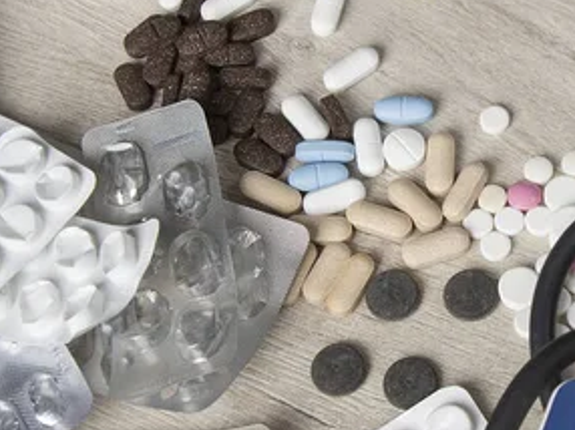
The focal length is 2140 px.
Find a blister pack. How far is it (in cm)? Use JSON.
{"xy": [181, 258], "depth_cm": 63.4}
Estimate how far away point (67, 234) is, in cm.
62.6
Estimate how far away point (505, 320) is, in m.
0.633
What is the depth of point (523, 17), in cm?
67.9
